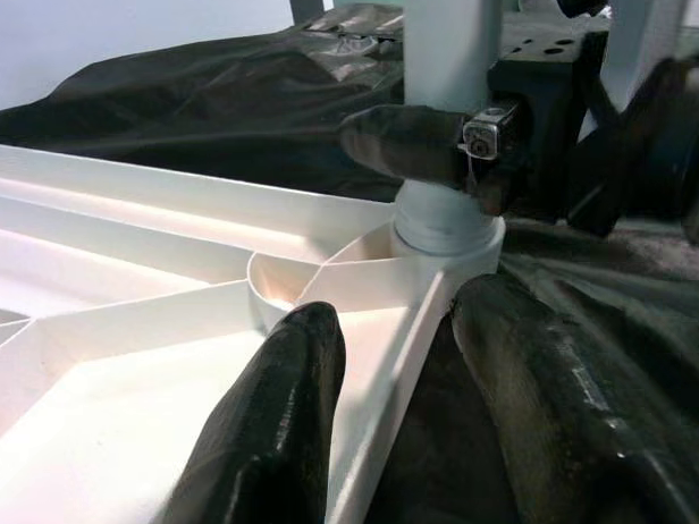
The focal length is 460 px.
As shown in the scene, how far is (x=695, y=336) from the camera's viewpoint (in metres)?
0.18

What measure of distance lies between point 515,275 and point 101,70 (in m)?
0.40

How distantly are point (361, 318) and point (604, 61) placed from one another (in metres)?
0.12

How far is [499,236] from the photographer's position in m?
0.21

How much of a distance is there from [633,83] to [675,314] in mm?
117

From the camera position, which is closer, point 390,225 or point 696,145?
point 696,145

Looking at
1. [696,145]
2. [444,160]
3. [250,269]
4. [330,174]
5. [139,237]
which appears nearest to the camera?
[696,145]

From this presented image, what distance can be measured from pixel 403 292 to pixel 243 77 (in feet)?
1.05

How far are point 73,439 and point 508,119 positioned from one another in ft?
0.64

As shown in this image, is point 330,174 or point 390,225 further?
point 330,174

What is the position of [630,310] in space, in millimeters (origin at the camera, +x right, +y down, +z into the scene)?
(122, 21, 198)

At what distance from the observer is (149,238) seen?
0.25 meters

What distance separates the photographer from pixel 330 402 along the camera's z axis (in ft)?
0.26

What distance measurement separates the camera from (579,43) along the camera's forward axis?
140mm

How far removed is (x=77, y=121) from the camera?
394 millimetres

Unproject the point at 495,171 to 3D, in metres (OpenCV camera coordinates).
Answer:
(0.048, -0.029, 0.150)

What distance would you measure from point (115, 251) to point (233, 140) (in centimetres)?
12.5

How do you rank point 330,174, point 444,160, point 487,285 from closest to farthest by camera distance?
point 487,285 → point 444,160 → point 330,174

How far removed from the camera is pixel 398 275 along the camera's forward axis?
196 mm

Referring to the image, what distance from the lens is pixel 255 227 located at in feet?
0.89

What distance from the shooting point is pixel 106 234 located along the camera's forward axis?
262mm

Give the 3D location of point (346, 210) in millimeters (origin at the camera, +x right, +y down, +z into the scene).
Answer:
(-1, -26, 238)

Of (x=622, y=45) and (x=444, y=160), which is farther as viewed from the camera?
(x=444, y=160)
